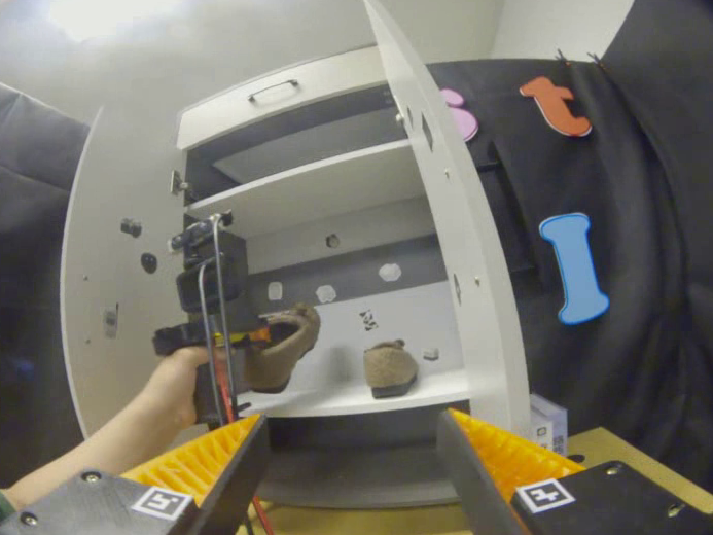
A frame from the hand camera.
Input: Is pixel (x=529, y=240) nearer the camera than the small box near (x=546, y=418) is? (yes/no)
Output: No
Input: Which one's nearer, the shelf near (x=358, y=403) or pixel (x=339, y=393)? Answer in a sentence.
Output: In the depth comparison of the shelf near (x=358, y=403) and pixel (x=339, y=393), the closer one is the shelf near (x=358, y=403).
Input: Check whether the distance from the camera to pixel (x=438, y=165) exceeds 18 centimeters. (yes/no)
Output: Yes
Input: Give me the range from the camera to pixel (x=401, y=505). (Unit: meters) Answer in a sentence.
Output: The estimated depth of pixel (x=401, y=505) from the camera is 0.425 meters.
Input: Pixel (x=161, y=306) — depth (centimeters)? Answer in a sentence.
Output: The camera sees pixel (x=161, y=306) at a depth of 48.8 centimeters.
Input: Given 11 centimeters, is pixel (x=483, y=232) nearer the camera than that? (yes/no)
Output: No
